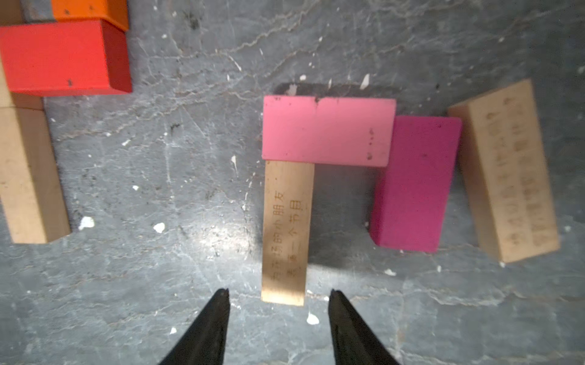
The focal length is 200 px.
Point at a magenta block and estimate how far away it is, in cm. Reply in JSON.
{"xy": [414, 183], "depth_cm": 9.6}
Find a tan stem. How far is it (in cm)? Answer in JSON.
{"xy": [284, 234], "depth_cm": 10.8}
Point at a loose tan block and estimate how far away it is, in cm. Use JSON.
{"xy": [507, 170], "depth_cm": 9.2}
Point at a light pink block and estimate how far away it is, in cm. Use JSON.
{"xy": [327, 131], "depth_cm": 9.6}
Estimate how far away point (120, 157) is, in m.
0.125
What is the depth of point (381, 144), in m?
0.094
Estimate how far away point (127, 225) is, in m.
0.133
